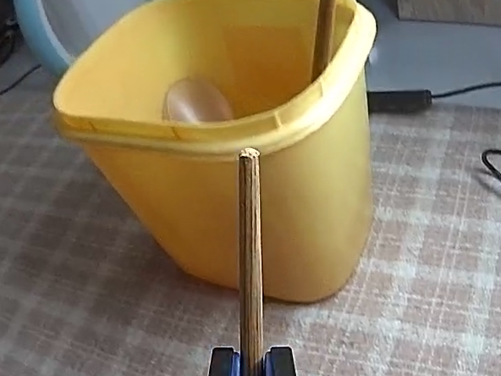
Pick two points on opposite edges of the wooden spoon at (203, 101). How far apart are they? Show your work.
True span ≈ 3.9 cm
Edge pixels: (164, 101), (228, 101)
Span in pixels = 228 − 164 = 64 px
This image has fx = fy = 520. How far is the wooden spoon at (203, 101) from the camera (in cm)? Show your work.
Distance from the camera = focal length × true span ÷ span in pixels = 520 × 3.9 ÷ 64 = 31.7 cm
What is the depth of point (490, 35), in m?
0.411
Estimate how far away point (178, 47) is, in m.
0.288
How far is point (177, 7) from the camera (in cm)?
27.2
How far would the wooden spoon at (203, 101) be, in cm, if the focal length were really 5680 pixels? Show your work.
Distance from the camera = focal length × true span ÷ span in pixels = 5680 × 3.9 ÷ 64 = 346.1 cm
